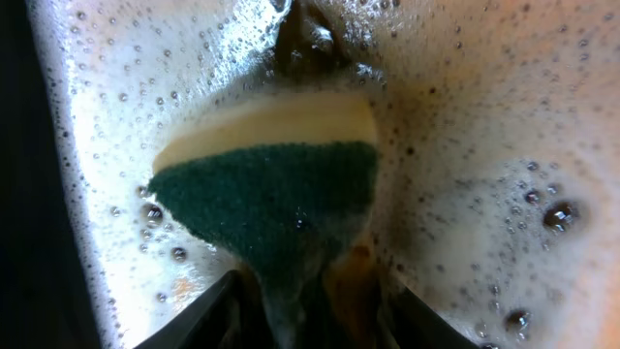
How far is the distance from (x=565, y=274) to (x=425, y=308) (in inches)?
1.95

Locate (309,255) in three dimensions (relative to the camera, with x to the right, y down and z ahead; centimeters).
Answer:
(0.1, 1.9, 7.1)

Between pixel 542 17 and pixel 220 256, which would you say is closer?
pixel 542 17

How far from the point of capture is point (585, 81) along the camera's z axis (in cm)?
7.6

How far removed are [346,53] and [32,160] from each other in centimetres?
8.8

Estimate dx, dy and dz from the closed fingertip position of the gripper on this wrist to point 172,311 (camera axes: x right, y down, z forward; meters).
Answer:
(-0.043, 0.010, 0.006)

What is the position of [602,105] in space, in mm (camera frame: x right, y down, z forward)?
(73, -17, 77)

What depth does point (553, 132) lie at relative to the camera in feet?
0.26

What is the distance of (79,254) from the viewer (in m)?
0.09

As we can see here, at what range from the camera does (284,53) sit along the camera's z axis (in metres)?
0.08

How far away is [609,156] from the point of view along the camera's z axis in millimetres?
79

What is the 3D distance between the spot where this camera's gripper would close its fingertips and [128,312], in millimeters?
60

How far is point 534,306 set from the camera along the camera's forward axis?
90mm

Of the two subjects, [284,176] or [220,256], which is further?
[220,256]

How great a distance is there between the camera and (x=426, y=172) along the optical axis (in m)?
0.08

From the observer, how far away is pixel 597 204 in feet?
0.27

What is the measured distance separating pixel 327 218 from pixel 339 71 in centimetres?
3.6

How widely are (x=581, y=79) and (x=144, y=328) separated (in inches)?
5.67

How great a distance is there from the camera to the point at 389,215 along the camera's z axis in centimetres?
8.8

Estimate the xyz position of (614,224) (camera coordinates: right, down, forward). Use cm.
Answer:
(8.1, 1.4, 8.3)

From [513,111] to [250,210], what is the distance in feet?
0.23

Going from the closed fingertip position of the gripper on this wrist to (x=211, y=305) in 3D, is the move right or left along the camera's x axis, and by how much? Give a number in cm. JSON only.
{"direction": "left", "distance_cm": 2.1}

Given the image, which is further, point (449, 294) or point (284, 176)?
point (449, 294)

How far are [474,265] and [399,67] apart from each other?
59 mm
